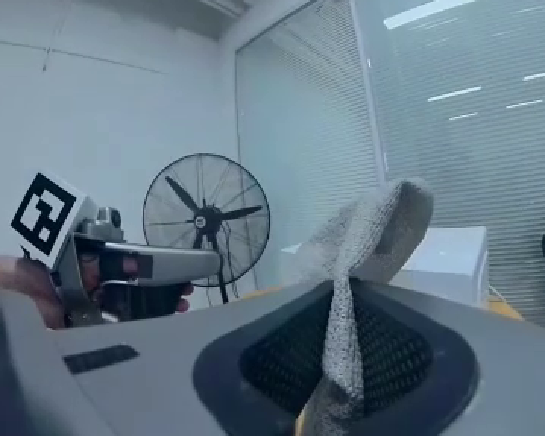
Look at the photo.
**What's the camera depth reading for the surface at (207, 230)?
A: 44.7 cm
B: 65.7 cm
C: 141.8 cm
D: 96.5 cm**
C: 141.8 cm

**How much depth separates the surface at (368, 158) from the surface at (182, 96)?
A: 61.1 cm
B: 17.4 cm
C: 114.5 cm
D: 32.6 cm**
A: 61.1 cm

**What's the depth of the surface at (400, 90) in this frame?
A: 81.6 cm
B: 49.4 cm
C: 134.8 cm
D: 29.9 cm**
A: 81.6 cm

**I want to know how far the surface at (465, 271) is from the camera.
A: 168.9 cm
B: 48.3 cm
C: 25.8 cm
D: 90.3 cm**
C: 25.8 cm

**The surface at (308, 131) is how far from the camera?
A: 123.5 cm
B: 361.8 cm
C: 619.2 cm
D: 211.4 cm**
A: 123.5 cm

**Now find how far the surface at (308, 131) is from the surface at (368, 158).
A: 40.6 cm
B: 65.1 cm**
A: 40.6 cm

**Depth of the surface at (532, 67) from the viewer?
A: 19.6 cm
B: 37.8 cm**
B: 37.8 cm

